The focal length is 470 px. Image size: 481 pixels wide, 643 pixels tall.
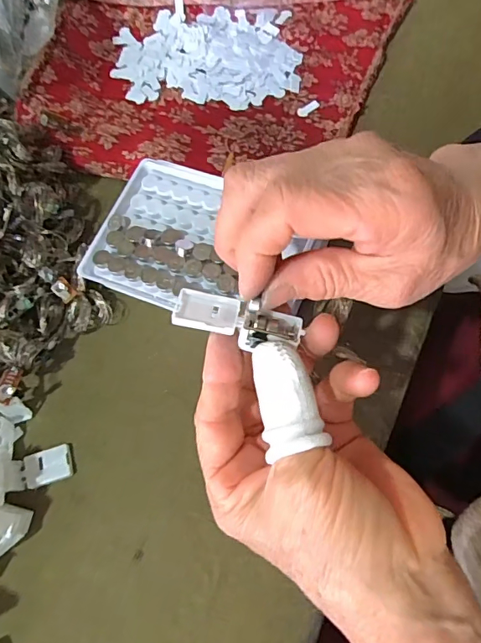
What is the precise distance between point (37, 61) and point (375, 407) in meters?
0.372

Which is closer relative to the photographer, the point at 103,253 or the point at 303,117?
the point at 103,253

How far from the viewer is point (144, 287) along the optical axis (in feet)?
0.935

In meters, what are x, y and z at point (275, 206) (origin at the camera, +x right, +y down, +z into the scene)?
(0.012, -0.040, 0.163)

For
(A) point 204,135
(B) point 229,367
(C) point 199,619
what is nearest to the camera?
(B) point 229,367

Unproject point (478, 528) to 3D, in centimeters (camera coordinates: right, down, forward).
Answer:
(13.2, 11.5, 25.9)

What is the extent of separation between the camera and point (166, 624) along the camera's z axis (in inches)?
9.48

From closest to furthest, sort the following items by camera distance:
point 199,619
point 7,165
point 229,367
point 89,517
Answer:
1. point 229,367
2. point 199,619
3. point 89,517
4. point 7,165

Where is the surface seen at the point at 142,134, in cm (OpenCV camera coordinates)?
(-7.5, -14.3, 35.8)

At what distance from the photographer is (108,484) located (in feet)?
0.896

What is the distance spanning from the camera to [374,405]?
0.272 m

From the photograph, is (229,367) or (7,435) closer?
(229,367)

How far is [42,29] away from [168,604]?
42.1 centimetres

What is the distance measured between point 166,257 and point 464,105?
10.33 inches

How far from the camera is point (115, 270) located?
0.936 feet

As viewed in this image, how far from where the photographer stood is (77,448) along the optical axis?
0.925 ft

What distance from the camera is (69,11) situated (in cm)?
39.2

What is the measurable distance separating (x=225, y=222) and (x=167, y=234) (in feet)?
0.366

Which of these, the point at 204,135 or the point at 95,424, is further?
the point at 204,135

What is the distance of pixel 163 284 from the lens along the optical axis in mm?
275

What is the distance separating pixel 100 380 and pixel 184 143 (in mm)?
183

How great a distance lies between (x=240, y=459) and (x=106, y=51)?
368 millimetres

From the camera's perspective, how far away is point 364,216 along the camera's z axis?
162 mm
